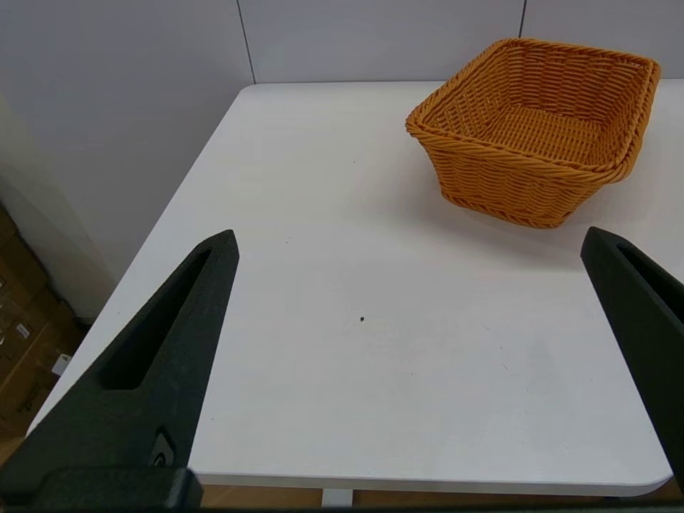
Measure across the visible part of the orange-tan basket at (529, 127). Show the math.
Real span ~ 19.6 cm
Edge pixels: (424, 101), (637, 154)
Span in the image = sqrt((637 - 424)**2 + (154 - 101)**2) = 219 px
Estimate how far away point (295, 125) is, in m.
0.607
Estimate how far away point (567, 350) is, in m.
0.344
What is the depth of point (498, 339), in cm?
35.2
